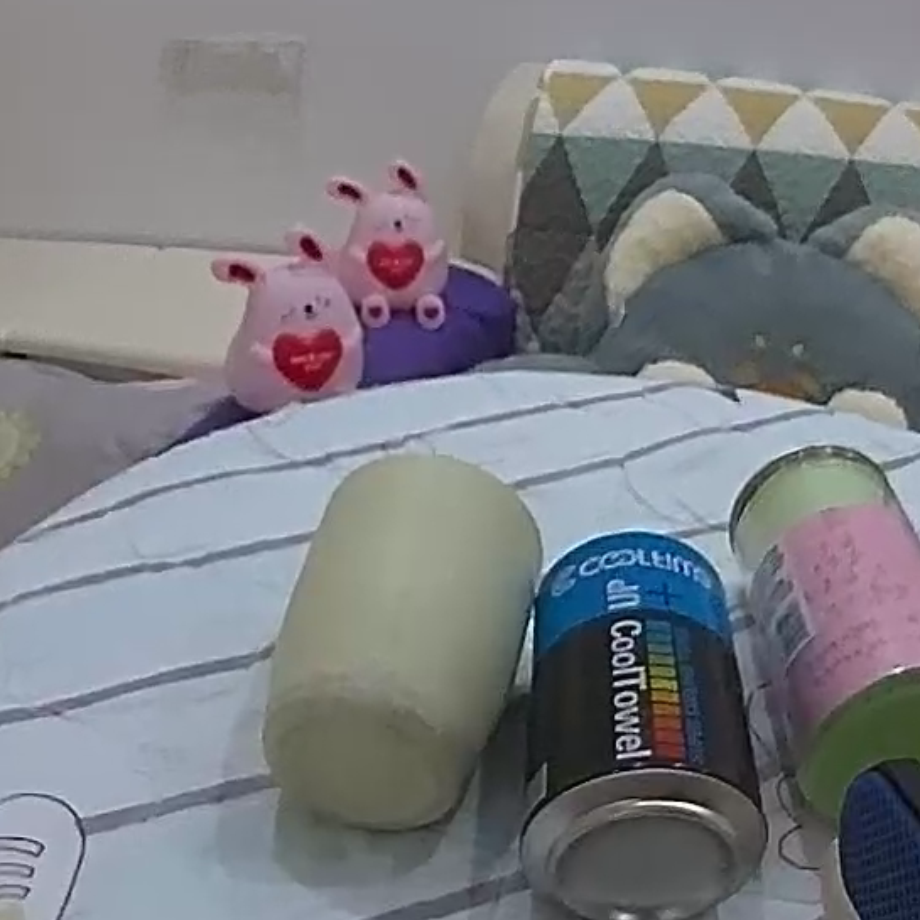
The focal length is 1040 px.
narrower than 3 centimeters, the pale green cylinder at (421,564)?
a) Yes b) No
b)
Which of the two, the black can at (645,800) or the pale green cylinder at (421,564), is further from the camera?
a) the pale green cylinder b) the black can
a)
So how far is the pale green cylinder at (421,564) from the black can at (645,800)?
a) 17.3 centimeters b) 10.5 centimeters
b)
